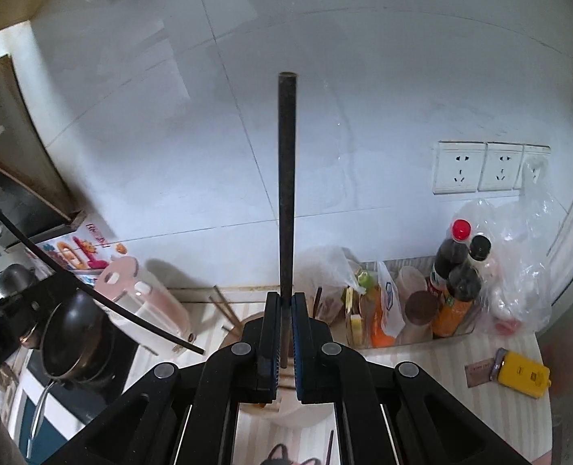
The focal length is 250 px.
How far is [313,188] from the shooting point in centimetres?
37.8

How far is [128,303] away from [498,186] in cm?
72.0

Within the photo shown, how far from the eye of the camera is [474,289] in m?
0.301

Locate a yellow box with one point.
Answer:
[524,373]

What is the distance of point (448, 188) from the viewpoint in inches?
13.43

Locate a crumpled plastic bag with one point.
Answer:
[518, 268]

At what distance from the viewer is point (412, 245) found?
0.436 meters

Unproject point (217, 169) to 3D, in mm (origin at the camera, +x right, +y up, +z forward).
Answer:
(-107, 98, 367)

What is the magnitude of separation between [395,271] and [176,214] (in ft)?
1.479

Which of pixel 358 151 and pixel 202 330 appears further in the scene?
pixel 202 330

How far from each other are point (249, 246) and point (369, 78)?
36.1cm

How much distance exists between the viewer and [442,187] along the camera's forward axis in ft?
1.120

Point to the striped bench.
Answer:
(429, 365)

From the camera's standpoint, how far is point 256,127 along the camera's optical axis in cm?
31.6

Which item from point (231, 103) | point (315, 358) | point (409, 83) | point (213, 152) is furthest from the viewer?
point (213, 152)

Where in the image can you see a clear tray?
(408,337)

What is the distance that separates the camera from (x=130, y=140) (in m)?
0.333

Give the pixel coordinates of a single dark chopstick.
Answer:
(328, 462)

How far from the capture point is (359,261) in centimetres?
47.9

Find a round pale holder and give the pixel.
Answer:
(293,417)

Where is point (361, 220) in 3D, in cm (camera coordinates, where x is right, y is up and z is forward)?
(12.7, 2.0, 41.1)

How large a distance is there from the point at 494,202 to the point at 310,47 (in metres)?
0.404

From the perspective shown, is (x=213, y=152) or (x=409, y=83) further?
(x=213, y=152)
